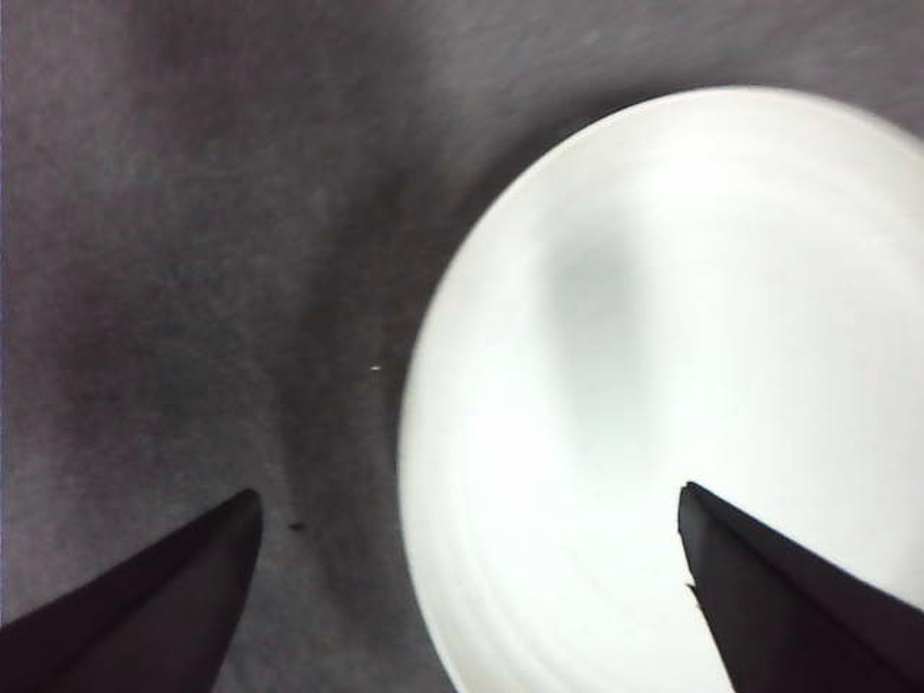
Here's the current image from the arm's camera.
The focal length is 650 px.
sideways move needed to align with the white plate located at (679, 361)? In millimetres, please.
61 millimetres right, more or less.
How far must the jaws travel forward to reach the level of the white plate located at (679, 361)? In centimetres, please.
The white plate located at (679, 361): 8 centimetres.
